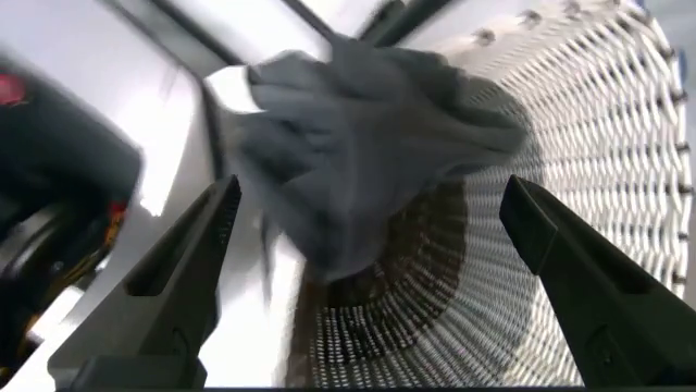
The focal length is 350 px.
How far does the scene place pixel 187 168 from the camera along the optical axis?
36.0 centimetres

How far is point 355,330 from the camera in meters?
0.599

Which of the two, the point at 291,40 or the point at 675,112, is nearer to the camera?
the point at 675,112

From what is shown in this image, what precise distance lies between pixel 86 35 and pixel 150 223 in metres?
0.189

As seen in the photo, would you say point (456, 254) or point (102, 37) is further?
point (456, 254)

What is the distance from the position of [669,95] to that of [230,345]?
2.238 feet

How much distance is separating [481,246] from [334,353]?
0.282 m

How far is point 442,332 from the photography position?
53.9cm

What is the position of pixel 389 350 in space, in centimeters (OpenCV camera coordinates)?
(7.3, 24.9, 56.3)

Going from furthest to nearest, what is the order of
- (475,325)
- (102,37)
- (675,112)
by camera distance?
(475,325) > (102,37) > (675,112)

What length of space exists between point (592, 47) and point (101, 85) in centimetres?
44.4

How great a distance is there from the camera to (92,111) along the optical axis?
337 mm

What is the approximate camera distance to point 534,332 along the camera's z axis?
0.415 metres

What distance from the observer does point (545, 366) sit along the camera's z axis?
387mm

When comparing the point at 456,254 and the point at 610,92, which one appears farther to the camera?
the point at 456,254

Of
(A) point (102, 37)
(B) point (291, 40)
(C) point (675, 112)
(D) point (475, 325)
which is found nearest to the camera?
(C) point (675, 112)

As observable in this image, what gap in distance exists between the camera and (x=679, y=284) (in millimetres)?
280

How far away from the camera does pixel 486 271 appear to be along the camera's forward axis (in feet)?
1.672

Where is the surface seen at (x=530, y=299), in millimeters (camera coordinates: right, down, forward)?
(229, 129, 430)

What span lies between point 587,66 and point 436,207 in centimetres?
32.6

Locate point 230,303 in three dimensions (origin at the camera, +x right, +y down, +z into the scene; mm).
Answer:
(-201, 189, 614)

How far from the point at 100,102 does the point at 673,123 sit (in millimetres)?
501

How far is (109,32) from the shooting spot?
33.4 cm
